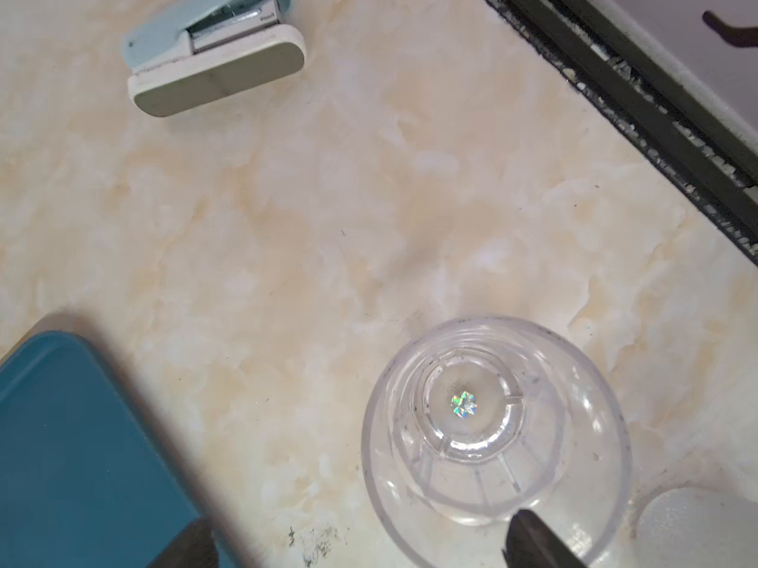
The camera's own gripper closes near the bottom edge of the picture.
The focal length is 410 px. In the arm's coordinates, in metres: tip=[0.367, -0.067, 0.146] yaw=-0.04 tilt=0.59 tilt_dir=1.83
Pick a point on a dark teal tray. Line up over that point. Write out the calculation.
Dark teal tray: at (47, 478)
Where the gripper would land: (412, 431)
Error right in the picture ≈ -0.230 m
Error up in the picture ≈ -0.037 m
Picture right, in the arm's axes = (cos(yaw), sin(yaw)) = (cos(-0.04), sin(-0.04)) = (0.999, -0.040)
Picture up, in the arm's axes = (-sin(yaw), cos(yaw)) = (0.040, 0.999)
Move = error right × picture right + error up × picture up = -0.230 × (0.999, -0.040) + (-0.037) × (0.040, 0.999) = (-0.231, -0.028) m
Target = tip + move = (0.367, -0.067) + (-0.231, -0.028) = (0.136, -0.095) m
Length of the move = √((-0.231)² + (-0.028)²) = 0.233 m
Lined up before the move (within 0.02 m)? 0.233 ≥ 0.02, so no
